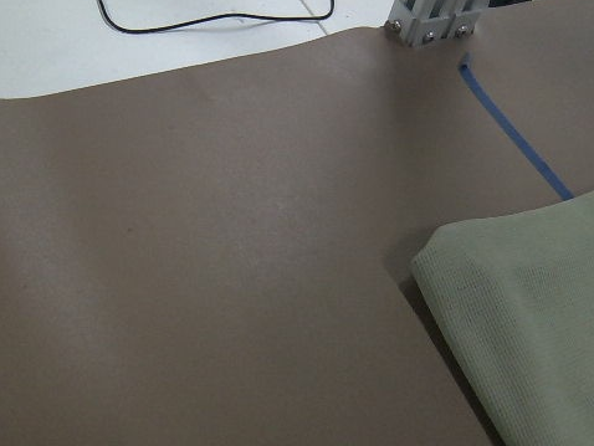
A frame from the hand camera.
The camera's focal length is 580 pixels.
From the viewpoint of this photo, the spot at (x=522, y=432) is 29.0 cm away.
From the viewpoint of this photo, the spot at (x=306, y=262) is 32.9 cm away.
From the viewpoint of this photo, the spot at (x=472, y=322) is 31.8 cm away.
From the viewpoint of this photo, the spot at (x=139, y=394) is 26.9 cm away.
